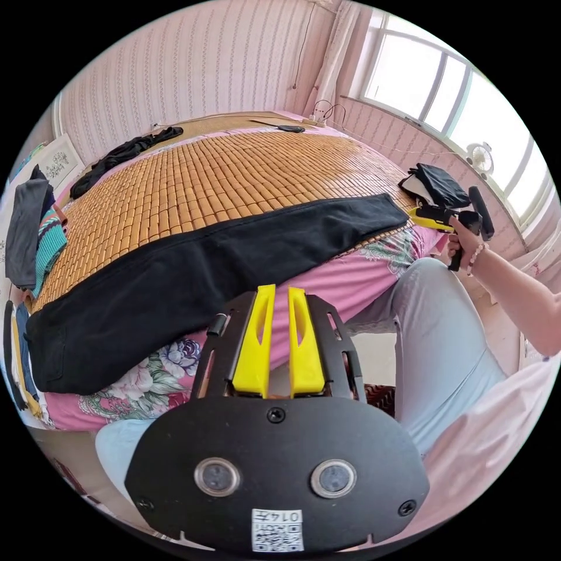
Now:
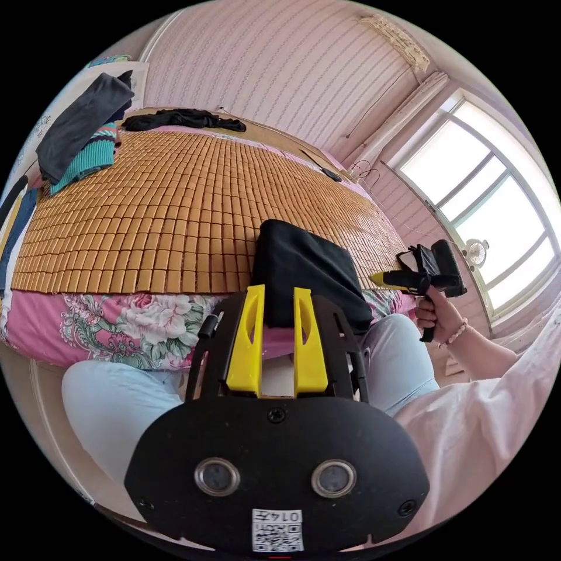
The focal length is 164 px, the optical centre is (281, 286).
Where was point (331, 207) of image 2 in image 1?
[297, 160]
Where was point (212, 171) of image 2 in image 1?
[148, 193]
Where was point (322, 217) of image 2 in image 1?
[286, 176]
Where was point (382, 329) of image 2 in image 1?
[409, 287]
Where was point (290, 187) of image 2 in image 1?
[238, 162]
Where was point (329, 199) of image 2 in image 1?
[293, 153]
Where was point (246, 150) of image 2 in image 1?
[184, 150]
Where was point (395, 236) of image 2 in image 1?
[390, 165]
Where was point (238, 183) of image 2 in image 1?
[175, 190]
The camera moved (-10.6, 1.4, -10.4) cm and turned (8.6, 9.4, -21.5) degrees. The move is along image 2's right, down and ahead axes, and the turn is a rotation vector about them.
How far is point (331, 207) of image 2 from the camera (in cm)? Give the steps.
Same point in image 1: (297, 160)
Lens distortion: too large to triangulate
Depth ≈ 70.0 cm
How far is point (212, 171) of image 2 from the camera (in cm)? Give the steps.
Same point in image 1: (148, 193)
Lens distortion: too large to triangulate
Depth ≈ 44.1 cm
